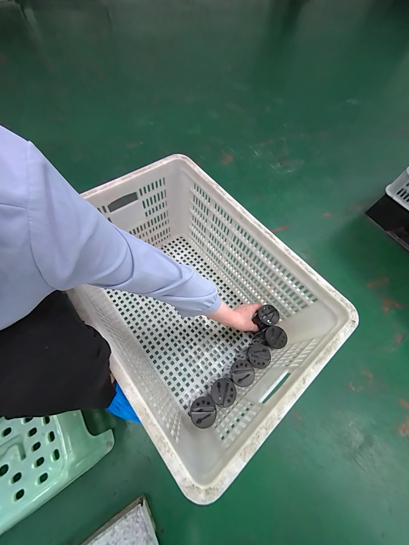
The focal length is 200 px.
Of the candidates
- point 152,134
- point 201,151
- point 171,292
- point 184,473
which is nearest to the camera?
point 184,473

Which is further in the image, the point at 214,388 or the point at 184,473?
the point at 214,388

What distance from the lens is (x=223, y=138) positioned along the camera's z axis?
114.1cm

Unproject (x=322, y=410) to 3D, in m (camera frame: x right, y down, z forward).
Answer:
(0.357, 0.418, 0.619)

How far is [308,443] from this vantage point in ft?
1.916

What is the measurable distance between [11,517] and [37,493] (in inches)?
1.96

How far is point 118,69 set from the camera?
4.984ft

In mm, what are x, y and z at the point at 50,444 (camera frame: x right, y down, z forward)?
(-321, 359, 426)

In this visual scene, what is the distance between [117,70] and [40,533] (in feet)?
7.811

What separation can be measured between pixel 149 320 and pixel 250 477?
1.719 feet

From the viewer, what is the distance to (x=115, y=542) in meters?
0.455

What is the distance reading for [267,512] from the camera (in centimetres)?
50.3

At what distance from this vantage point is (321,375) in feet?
2.125

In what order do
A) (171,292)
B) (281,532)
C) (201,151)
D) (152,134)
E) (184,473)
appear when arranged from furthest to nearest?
(152,134)
(201,151)
(281,532)
(171,292)
(184,473)

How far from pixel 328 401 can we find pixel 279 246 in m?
0.527

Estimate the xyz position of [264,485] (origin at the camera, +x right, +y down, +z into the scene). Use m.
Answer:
(0.158, 0.559, 0.536)

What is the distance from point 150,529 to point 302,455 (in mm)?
419

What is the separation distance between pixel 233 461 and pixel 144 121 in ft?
6.114

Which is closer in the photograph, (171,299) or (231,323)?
(171,299)

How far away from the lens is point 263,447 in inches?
23.10

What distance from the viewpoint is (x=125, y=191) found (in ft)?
1.777

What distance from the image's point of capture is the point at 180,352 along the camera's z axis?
67.1 cm
